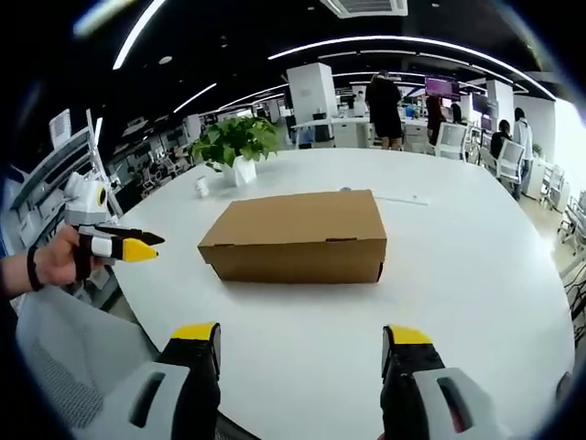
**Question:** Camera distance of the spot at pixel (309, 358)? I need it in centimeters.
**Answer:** 20.7 centimeters

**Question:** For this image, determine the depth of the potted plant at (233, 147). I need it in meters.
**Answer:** 0.646 meters

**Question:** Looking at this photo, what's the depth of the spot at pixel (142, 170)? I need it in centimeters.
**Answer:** 416.0 centimeters

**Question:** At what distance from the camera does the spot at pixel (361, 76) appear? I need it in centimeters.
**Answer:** 452.1 centimeters

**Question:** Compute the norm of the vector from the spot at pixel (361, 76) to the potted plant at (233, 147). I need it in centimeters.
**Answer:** 663.2 centimeters

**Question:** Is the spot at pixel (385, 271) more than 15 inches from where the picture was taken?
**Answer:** No

